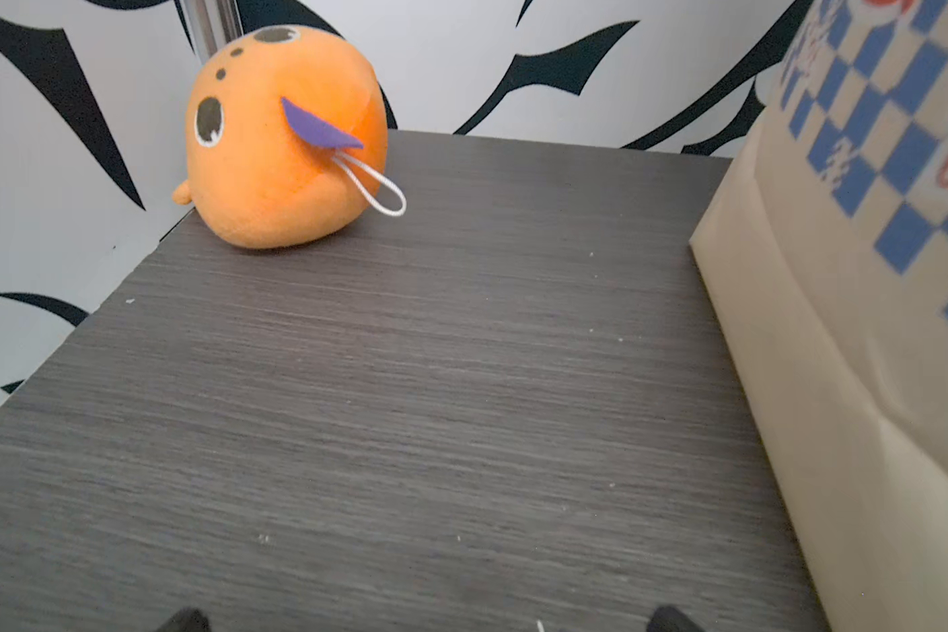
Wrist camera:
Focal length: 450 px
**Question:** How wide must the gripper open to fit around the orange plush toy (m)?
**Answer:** 0.107

